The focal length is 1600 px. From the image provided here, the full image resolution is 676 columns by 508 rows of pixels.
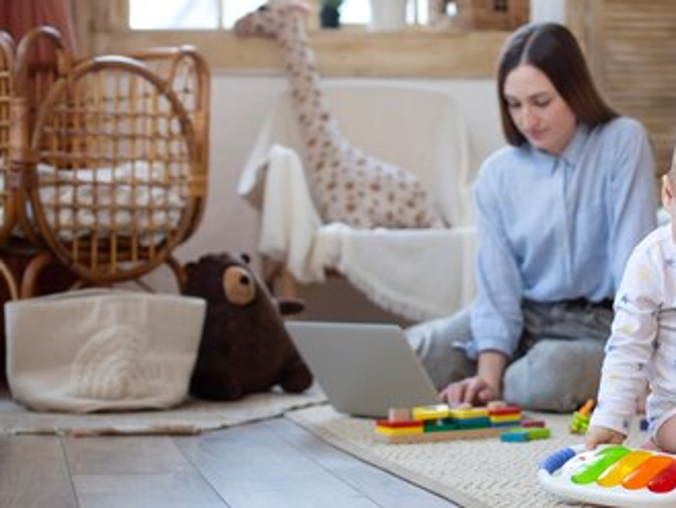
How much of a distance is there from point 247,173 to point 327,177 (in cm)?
26

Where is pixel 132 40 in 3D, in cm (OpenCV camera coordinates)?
(-61, -63, 474)

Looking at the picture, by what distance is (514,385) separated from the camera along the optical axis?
2.90m

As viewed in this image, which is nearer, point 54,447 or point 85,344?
point 54,447

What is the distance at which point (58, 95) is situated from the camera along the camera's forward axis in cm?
342

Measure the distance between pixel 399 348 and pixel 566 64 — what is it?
25.3 inches

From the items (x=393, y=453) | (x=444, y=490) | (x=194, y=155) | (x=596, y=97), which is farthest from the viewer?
(x=194, y=155)

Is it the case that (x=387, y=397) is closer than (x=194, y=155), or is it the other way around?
(x=387, y=397)

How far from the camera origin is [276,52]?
186 inches

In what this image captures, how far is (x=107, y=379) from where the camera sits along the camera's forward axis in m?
3.08

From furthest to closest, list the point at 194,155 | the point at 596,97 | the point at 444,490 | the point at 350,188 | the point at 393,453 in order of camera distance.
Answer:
1. the point at 350,188
2. the point at 194,155
3. the point at 596,97
4. the point at 393,453
5. the point at 444,490

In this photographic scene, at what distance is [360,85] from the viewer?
4.72m

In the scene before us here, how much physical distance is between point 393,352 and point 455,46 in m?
2.39

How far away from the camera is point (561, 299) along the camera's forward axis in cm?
300

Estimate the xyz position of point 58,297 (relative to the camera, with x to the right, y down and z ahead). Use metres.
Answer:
(-0.54, 0.08, 3.14)

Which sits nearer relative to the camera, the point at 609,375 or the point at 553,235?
the point at 609,375

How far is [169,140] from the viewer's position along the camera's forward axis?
3593 millimetres

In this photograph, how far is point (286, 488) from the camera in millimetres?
2061

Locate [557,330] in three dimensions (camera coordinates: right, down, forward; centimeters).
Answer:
(41, 14, 298)

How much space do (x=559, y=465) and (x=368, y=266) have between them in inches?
83.9

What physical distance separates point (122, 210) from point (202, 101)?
34 cm

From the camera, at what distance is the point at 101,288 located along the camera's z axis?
347 centimetres

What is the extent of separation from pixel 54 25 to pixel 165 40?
0.97 metres
